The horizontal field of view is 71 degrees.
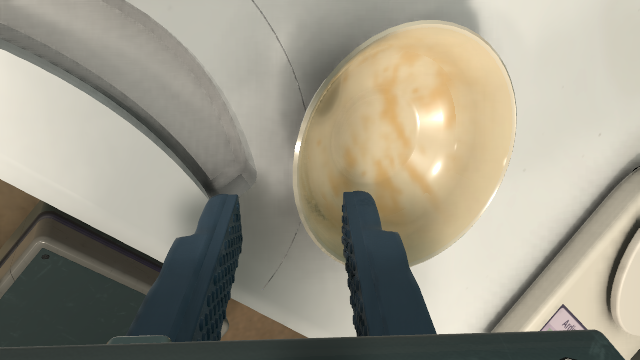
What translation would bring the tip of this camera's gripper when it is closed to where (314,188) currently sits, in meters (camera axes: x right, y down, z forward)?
(0.008, -0.009, 0.049)

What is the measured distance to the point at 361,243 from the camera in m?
0.13

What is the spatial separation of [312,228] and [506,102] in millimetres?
109

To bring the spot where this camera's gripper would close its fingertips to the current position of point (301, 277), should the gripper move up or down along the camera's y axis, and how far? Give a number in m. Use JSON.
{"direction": "down", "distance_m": 0.041}

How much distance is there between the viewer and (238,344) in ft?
0.24

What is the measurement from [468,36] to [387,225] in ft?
0.33

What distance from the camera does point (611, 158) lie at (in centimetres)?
32.5

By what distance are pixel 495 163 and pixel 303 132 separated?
110mm

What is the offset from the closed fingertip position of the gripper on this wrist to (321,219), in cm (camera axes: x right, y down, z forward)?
(1.1, 0.5, 4.5)

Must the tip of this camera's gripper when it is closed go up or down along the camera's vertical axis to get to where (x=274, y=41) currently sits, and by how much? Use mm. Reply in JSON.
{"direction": "up", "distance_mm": 74}

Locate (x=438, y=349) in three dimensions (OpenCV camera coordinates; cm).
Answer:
(1.9, 2.7, 7.2)

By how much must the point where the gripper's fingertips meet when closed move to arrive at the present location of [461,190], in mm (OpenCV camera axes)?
(84, -8, 74)

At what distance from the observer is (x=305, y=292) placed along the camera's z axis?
255 mm

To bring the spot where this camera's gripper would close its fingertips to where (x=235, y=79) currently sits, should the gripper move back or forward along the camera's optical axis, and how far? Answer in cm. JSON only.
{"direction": "forward", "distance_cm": 3.3}

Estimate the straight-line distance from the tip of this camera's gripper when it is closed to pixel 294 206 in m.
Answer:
0.07

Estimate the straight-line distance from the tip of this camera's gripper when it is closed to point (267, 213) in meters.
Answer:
0.07

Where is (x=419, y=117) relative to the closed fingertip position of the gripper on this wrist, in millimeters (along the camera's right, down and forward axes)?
(62, -46, 72)

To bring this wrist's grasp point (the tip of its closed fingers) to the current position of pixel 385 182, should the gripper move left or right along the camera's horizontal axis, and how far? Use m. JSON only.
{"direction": "right", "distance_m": 0.045}

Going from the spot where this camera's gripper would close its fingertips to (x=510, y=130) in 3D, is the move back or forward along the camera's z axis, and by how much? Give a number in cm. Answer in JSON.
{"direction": "forward", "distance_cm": 5.6}

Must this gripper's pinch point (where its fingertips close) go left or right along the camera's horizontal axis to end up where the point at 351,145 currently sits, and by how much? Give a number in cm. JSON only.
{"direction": "right", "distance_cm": 2.6}
